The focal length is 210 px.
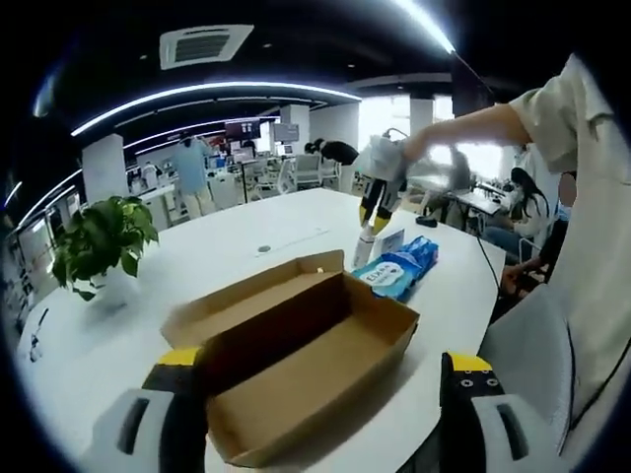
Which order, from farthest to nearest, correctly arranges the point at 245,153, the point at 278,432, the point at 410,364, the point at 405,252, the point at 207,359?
the point at 245,153 > the point at 405,252 > the point at 410,364 > the point at 207,359 > the point at 278,432

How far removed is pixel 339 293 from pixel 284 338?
12.4 cm

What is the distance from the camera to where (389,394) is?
240mm

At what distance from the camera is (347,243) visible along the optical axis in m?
0.64

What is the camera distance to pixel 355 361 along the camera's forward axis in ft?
0.96

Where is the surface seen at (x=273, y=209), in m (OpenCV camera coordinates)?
(-0.250, -0.227, 0.959)

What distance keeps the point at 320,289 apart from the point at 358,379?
0.17 metres

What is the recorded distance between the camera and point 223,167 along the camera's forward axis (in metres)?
4.32

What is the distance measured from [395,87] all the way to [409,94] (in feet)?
1.16

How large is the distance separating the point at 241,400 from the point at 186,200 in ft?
8.99

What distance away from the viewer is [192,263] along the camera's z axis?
54.6 centimetres

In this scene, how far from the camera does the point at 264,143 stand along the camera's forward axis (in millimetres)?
5129

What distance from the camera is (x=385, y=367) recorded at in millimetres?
241

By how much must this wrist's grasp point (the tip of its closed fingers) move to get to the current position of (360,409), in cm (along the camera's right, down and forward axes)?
(5.0, 15.7, 10.0)

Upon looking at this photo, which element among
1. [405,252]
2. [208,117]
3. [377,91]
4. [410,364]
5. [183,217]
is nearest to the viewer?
[410,364]

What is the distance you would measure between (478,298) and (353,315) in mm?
322

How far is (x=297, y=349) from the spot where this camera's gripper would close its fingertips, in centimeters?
21.9

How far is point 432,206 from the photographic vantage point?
224.4cm

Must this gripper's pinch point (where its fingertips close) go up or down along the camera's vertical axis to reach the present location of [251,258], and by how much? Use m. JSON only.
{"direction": "up", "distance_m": 0.045}

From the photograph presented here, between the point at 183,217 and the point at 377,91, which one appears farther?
the point at 377,91

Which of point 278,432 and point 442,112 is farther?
point 442,112

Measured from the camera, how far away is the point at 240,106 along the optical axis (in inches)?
171.58

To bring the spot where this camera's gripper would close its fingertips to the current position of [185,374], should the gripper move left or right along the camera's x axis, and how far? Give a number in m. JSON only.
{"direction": "left", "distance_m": 0.060}

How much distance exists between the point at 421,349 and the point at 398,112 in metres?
5.21

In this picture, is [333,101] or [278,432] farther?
[333,101]

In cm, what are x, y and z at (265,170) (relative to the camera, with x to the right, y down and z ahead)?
(-142.9, -204.5, 451.6)

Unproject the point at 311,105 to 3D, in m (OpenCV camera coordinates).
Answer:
(-0.437, -4.519, 5.023)
